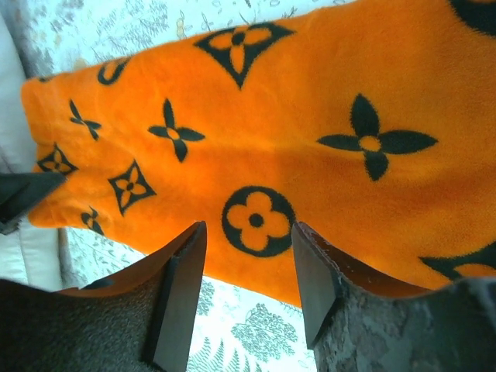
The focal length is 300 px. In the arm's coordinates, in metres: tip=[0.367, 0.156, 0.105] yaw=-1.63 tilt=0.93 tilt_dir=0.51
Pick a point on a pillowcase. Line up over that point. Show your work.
Pillowcase: at (310, 116)
Going straight down, the gripper lands at: (307, 203)
Error right in the image ~ 0.007 m
Error up in the image ~ 0.055 m
Image right, in the arm's axes = (cos(yaw), sin(yaw)) = (cos(-1.63), sin(-1.63)) = (-0.059, -0.998)
Image up, in the arm's axes = (-sin(yaw), cos(yaw)) = (0.998, -0.059)
Move = error right * image right + error up * image up = 0.007 * (-0.059, -0.998) + 0.055 * (0.998, -0.059) = (0.054, -0.010) m
Target = tip + move = (0.367, 0.156) + (0.054, -0.010) = (0.421, 0.146) m
Length of the move = sqrt(0.054**2 + (-0.010)**2) = 0.055 m
Lined up before the move (within 0.02 m)? 0.055 >= 0.02, so no
